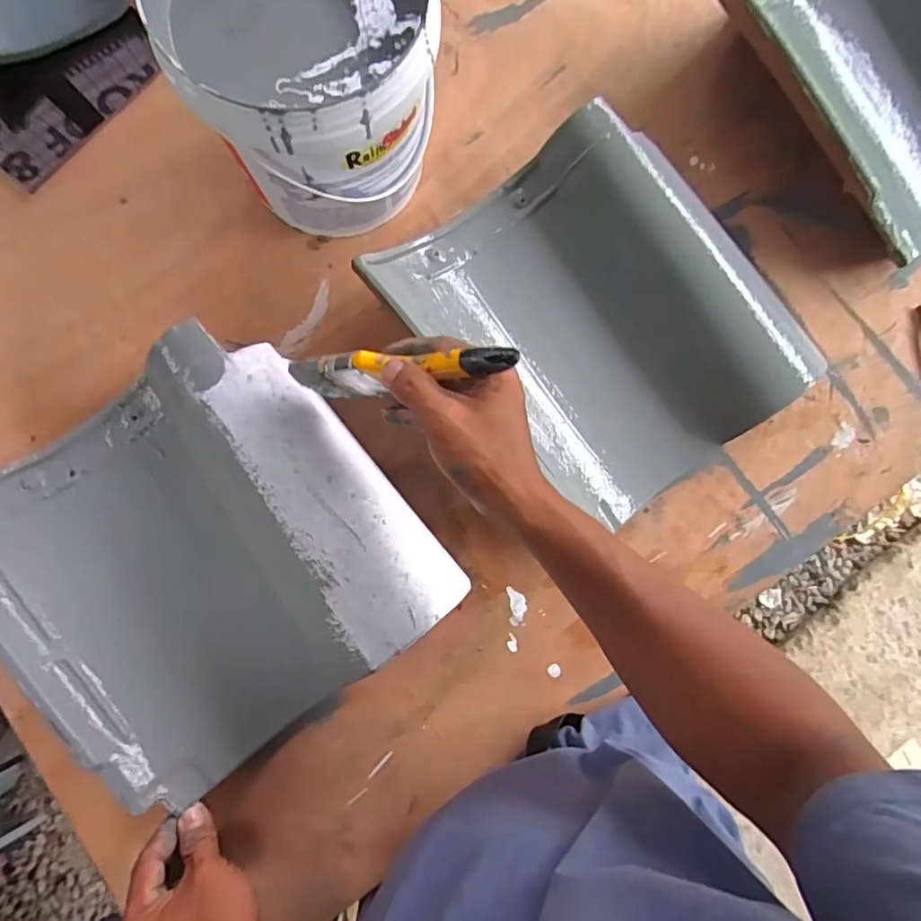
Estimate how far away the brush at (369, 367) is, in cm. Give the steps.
Edges: (288, 371), (518, 362)
True size parallel to the image plane ≈ 16.0 cm
Apparent size = √((518 − 288)² + (371 − 362)²) = 230 px
Focal length ≈ 560 px
Depth = focal length × true size / apparent size = 560 × 16.0 / 230 = 39.0 cm
